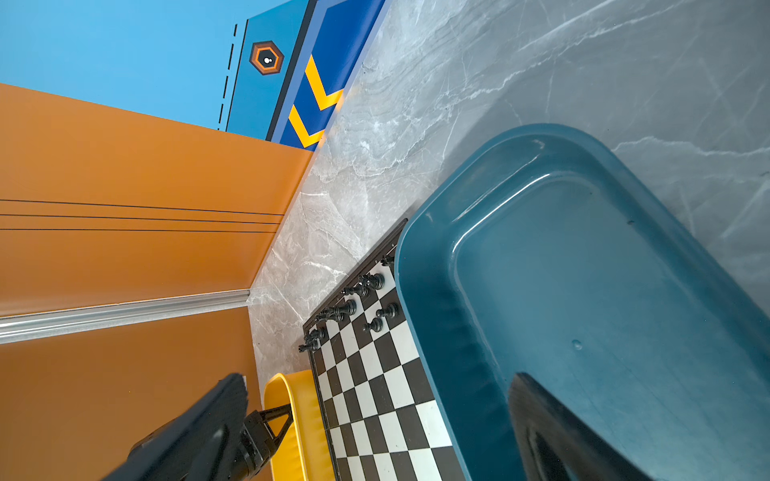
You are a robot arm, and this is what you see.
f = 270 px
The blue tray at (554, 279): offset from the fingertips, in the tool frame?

131 millimetres right, 28 millimetres down, 97 millimetres forward.

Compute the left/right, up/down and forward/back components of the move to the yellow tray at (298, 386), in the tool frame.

123 millimetres left, 320 millimetres down, 229 millimetres forward.

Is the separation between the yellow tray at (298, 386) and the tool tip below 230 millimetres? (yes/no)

No.

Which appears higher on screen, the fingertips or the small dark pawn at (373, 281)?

The small dark pawn at (373, 281).

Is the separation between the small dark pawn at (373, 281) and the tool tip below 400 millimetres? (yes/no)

Yes.

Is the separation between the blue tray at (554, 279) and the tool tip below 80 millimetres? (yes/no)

No.

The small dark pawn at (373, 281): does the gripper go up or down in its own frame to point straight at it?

Down.

